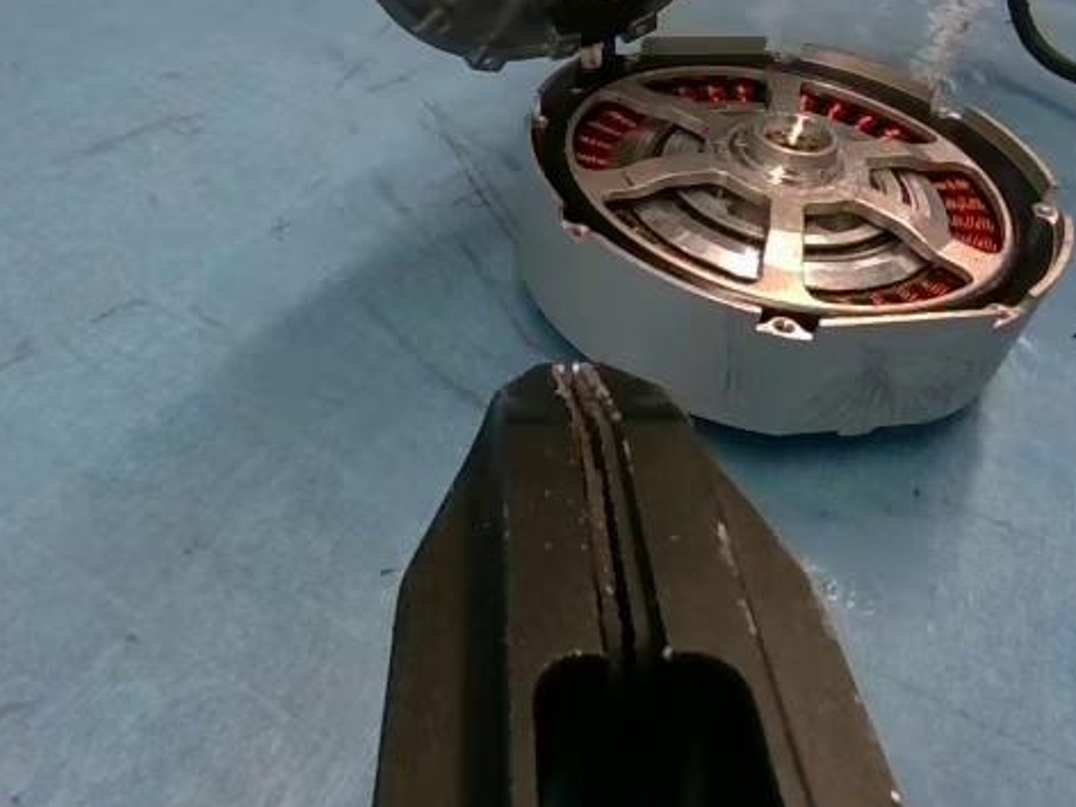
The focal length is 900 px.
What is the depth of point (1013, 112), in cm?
25.5
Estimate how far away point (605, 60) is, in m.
0.187
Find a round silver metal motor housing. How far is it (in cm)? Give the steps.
Pixel: (801, 247)
Edge pixels: (525, 204), (1056, 278)
Size in pixels = sqrt((1056 - 525)**2 + (278 - 204)**2) = 536 px
Real size ~ 8.6 cm
Distance = focal length * real size / size in pixels = 900 * 8.6 / 536 = 14.4 cm
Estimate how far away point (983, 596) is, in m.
0.134
